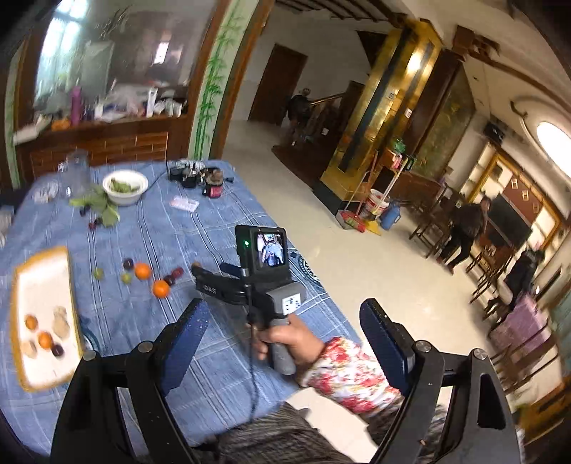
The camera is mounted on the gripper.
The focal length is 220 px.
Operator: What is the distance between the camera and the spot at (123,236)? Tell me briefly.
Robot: Maybe 0.44 metres.
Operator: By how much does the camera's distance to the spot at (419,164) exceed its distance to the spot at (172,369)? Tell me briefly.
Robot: Looks like 3.20 metres.
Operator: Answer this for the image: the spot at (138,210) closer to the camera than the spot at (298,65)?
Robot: yes
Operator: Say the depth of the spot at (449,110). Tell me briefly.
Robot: 2.49 metres, roughly.
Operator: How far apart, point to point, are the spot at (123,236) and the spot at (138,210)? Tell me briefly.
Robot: Around 0.11 metres, point to point.
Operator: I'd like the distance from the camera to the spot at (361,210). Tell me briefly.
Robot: Approximately 2.66 metres.
